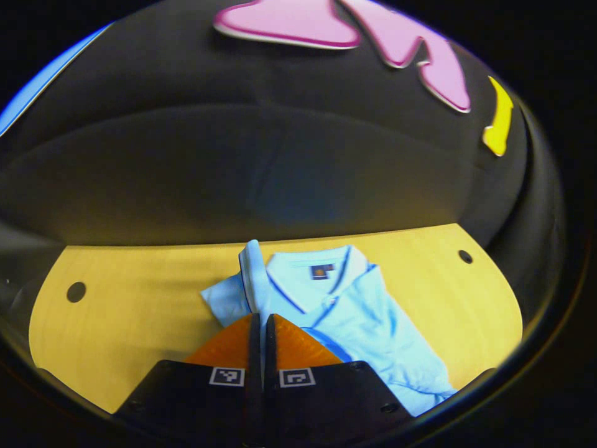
### Looking at this photo, what's the depth of the sleeve seen at <225, 298>? Tell me briefly.
22.7 centimetres.

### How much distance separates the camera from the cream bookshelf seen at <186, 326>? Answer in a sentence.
I can't see the cream bookshelf here.

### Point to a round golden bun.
This photo doesn't show any round golden bun.

### Find the light blue polo shirt and give the pixel.
<347, 311>

### depth from camera for the yellow wooden table seen at <141, 311>
Answer in a sentence.
The depth is 18.9 centimetres.

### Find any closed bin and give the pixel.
I can't tell, because I don't see any closed bin.

